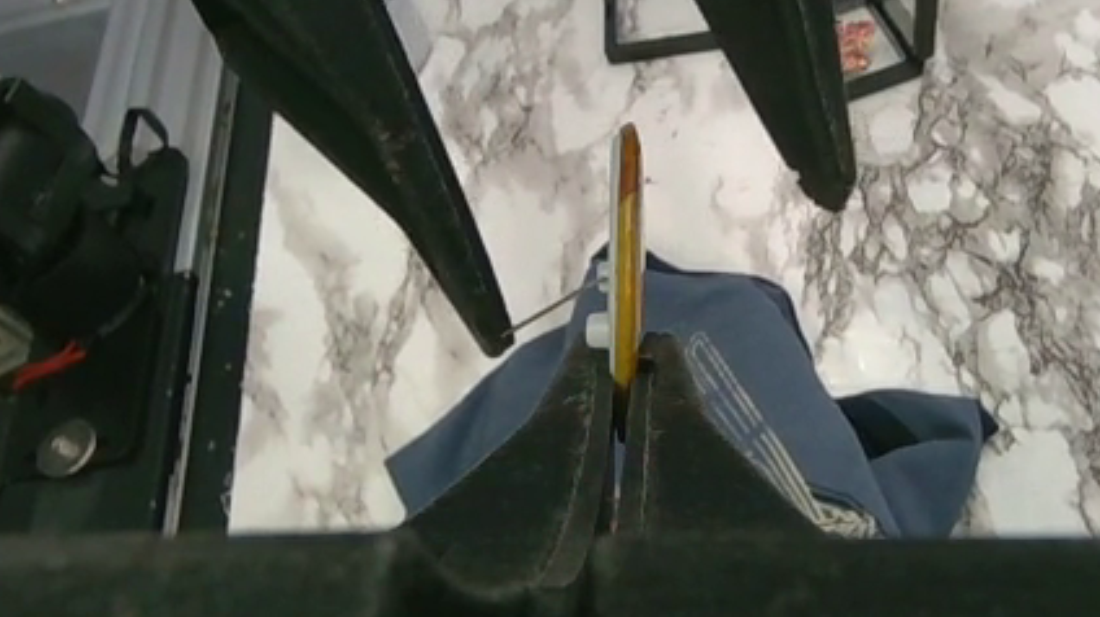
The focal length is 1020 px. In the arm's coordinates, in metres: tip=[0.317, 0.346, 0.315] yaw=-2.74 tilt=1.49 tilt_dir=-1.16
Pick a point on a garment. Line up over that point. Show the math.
Garment: at (865, 478)
Where the gripper would land: (632, 357)
Error right in the picture ~ 0.044 m
Error up in the picture ~ 0.057 m, after correcting for the viewing angle (in raw pixels, the point is below the landing spot)
Picture right, in the arm's axes = (cos(yaw), sin(yaw)) = (cos(-2.74), sin(-2.74)) = (-0.920, -0.391)
Picture up, in the arm's axes = (-sin(yaw), cos(yaw)) = (0.391, -0.920)
Move = error right * picture right + error up * picture up = 0.044 * (-0.920, -0.391) + 0.057 * (0.391, -0.920) = (-0.018, -0.070) m
New position = tip + move = (0.317, 0.346) + (-0.018, -0.070) = (0.299, 0.276) m
Length of the move = sqrt((-0.018)**2 + (-0.070)**2) = 0.072 m
Lined up already (within 0.02 m)? 0.072 >= 0.02, so no
